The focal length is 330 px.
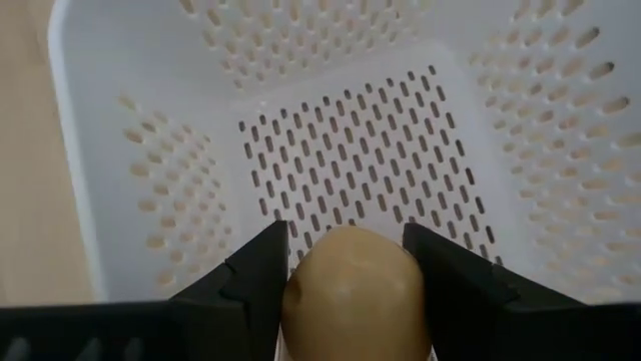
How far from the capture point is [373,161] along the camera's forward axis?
0.508ft

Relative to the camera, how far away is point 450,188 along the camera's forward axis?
0.15m

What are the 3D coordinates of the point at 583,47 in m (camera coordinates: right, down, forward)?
(0.082, -0.043, 0.101)

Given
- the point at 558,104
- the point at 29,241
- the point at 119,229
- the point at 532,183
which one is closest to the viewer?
the point at 119,229

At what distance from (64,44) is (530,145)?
16.0 cm

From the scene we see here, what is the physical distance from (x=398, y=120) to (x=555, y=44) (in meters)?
0.07

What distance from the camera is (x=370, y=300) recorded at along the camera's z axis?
83 mm

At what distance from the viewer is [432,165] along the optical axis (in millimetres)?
155

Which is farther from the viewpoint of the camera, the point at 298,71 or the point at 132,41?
the point at 298,71

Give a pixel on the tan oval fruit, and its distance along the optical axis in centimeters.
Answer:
(353, 291), 8.4 centimeters

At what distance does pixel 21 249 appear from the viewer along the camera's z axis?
0.16m

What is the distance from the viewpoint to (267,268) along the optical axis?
74 mm

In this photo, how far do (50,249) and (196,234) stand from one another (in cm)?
9.8

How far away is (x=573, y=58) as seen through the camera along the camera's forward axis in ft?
0.35

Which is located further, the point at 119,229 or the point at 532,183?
the point at 532,183

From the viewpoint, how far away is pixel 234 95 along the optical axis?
0.498ft

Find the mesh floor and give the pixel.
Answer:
(350,171)

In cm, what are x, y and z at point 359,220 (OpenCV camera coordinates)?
(1.7, 1.7, 15.3)

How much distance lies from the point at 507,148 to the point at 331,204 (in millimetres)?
84
